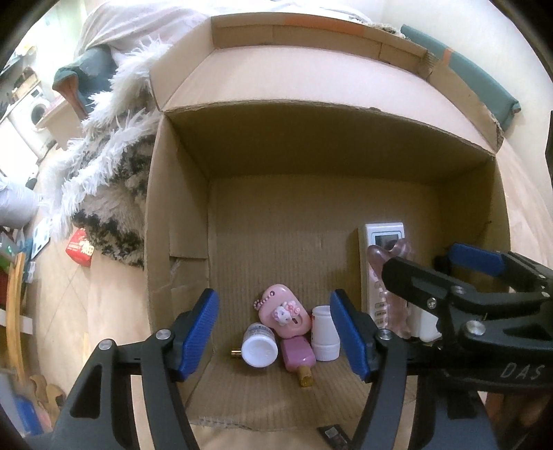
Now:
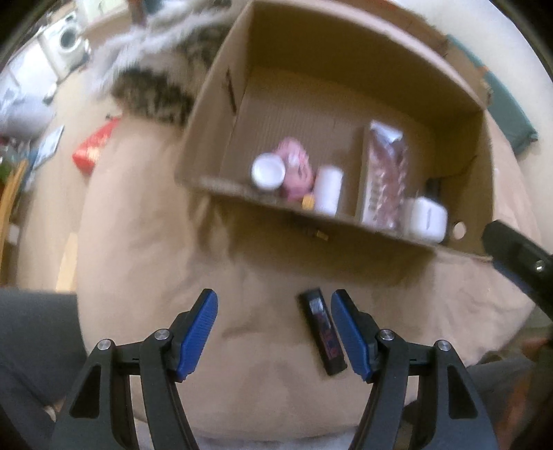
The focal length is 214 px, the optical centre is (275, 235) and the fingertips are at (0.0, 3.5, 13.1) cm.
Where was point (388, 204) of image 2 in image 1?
[395, 320]
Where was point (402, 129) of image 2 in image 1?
[401, 211]
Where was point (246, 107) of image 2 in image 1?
[215, 249]
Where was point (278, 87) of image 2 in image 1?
[247, 204]
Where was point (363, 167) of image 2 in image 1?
[363, 284]
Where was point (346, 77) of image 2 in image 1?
[324, 166]
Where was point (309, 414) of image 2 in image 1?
out of view
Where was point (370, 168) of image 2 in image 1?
[371, 287]
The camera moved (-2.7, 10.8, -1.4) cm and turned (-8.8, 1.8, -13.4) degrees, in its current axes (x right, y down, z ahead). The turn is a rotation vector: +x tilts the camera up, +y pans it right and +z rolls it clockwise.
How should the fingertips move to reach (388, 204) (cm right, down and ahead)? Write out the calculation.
In image 1: (395, 320)
Lens distortion: too large to triangulate
Depth ~ 19.3 cm
Right of the camera ~ 11.5 cm
Down from the camera ~ -3.1 cm
Offset = (right, down, depth) - fingertips = (11.5, -3.1, 19.3) - (0.0, 3.5, 13.1) = (11.5, -6.6, 6.2) cm
If I closed now, would that point be between the fingertips? no
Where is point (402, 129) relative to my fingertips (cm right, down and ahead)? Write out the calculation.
In image 1: (401, 211)
Lens distortion: too large to triangulate
Depth ~ 21.8 cm
Right of the camera ~ 16.8 cm
Down from the camera ~ -13.8 cm
Offset = (right, down, depth) - fingertips = (16.8, -13.8, 21.8) - (0.0, 3.5, 13.1) = (16.8, -17.3, 8.7) cm
If I closed now, would that point be between the fingertips? no
